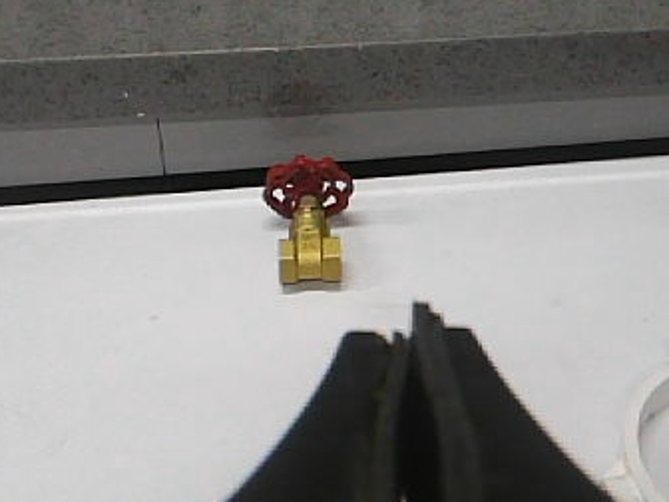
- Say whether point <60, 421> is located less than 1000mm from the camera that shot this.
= yes
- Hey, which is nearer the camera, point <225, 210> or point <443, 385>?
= point <443, 385>
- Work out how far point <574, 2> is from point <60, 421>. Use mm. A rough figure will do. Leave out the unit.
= 380
